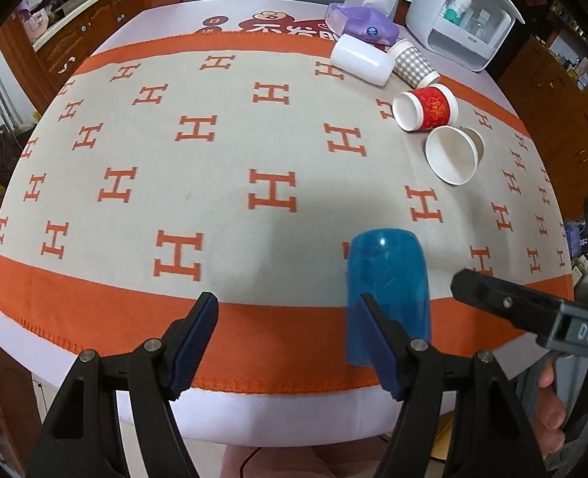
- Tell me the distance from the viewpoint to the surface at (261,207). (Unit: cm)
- 24.5 cm
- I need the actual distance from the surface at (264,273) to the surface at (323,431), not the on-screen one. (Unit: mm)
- 173 mm
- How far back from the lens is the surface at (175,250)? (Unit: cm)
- 22.0 cm
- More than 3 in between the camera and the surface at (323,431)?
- yes
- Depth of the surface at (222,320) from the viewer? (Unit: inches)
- 8.2 in
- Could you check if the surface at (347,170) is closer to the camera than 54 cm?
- yes
